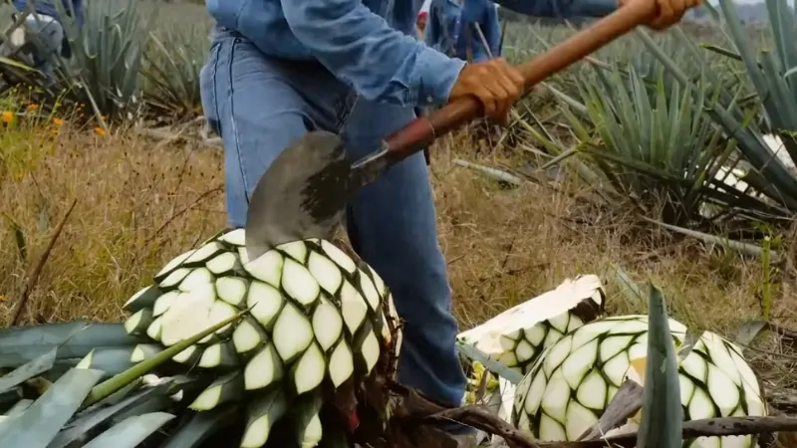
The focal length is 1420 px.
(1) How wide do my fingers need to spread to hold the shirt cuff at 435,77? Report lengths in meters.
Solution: around 0.106 m
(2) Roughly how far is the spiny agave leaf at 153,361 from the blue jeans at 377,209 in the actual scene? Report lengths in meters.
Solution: around 1.102 m
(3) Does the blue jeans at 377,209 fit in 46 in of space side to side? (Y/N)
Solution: Y
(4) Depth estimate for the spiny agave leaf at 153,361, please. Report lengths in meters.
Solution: around 2.191 m
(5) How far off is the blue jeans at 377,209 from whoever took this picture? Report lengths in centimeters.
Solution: around 321.3 cm
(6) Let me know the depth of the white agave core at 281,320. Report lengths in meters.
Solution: around 2.360 m
